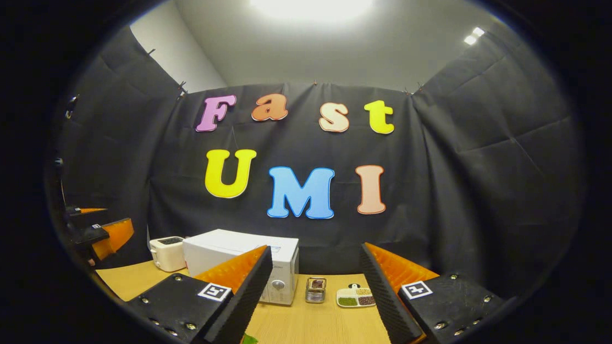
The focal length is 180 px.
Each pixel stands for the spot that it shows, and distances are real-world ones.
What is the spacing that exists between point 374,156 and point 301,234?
2.104ft

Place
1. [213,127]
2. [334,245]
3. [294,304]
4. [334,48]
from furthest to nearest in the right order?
[334,48] > [213,127] > [334,245] > [294,304]

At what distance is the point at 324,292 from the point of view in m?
0.495

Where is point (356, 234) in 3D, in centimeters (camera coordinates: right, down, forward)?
(25.9, 37.5, 84.5)

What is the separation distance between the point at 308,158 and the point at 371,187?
1.301 ft

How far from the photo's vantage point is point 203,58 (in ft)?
5.712

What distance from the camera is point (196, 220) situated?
0.865 m

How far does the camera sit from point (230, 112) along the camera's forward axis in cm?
107.3

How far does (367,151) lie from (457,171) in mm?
549

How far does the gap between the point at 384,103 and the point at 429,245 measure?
1101mm

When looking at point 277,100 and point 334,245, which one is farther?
point 277,100

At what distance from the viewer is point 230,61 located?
198.8cm

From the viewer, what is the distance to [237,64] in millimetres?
2066

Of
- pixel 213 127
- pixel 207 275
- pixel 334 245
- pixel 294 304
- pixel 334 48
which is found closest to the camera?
pixel 207 275

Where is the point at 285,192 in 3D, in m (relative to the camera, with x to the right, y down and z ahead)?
(-0.108, 0.120, 0.925)

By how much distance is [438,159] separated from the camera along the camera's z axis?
0.820m

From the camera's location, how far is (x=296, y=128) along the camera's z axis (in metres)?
1.029

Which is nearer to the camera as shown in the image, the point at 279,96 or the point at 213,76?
the point at 279,96

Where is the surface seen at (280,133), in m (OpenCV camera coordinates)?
(-0.155, -0.257, 1.019)

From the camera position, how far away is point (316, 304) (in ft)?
1.562

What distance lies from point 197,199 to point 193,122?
0.626 meters

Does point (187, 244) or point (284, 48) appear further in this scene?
point (284, 48)

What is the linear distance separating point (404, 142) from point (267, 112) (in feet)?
2.973
